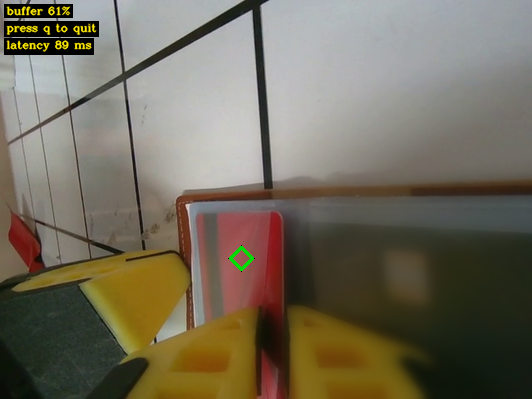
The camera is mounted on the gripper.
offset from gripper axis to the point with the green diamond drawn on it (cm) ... left by 1, up by 1
